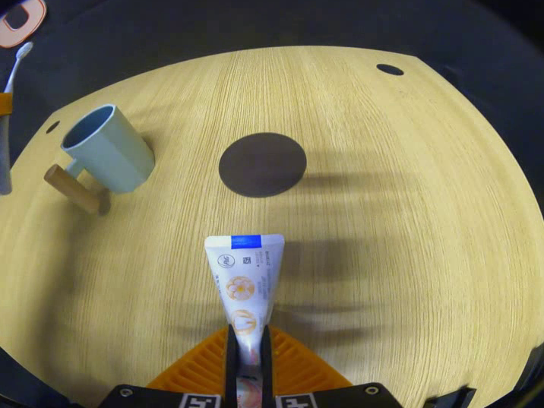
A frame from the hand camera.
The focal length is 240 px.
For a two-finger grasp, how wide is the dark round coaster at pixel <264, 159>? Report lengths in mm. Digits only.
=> 83
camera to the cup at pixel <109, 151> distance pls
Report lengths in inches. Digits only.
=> 7.4
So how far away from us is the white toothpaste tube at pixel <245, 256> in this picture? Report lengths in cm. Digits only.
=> 12.1
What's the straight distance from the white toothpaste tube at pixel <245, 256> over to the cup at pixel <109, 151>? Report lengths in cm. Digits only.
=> 16.9
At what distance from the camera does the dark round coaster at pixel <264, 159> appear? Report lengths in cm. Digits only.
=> 22.2
